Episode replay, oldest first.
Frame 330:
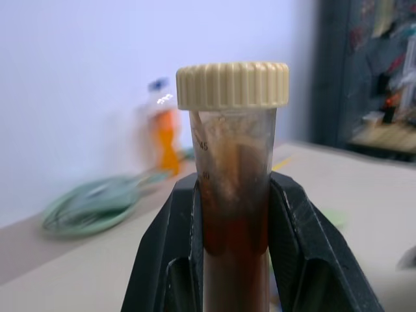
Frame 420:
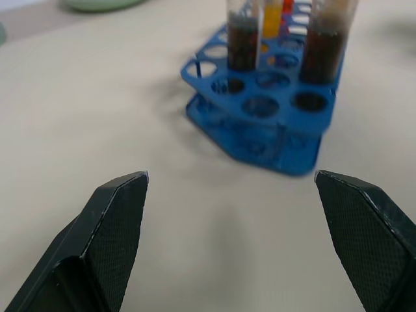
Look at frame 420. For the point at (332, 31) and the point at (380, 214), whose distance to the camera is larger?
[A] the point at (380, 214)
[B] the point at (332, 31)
[B]
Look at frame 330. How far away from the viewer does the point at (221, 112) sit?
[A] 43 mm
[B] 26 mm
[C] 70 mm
[C]
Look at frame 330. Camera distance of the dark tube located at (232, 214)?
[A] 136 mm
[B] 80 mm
[B]
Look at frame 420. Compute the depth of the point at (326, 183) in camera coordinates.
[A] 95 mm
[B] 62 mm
[A]
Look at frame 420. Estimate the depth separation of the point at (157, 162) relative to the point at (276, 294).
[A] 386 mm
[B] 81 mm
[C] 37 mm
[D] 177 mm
[B]
